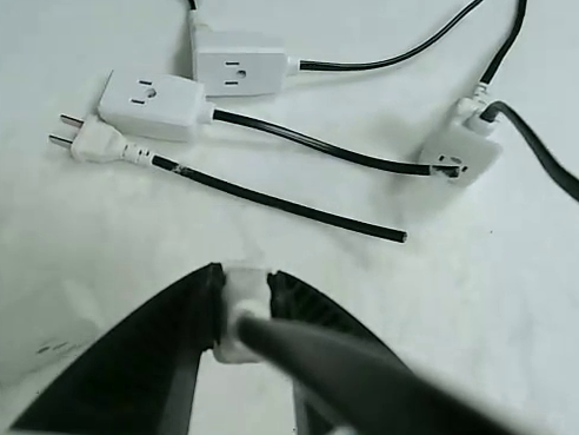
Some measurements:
> At what distance from the camera does the spot at pixel 241,245 appear (centimetres)? A rough figure will do.
about 26 cm
> what depth is the loose plug at 100,142 at
Report lengths in centimetres. A rough figure will do.
about 26 cm
> Which of these is closer to the viewer: the spot at pixel 144,116 or the spot at pixel 512,106?
the spot at pixel 144,116
> Which is closer: the spot at pixel 390,281, the spot at pixel 526,101?
the spot at pixel 390,281
> Checking: how far is the spot at pixel 261,225 from my camera right now (centimetres)? A rough figure will do.
about 26 cm
> How far away from the viewer does the spot at pixel 73,71 sit (centimetres)? A rough figure will do.
about 29 cm
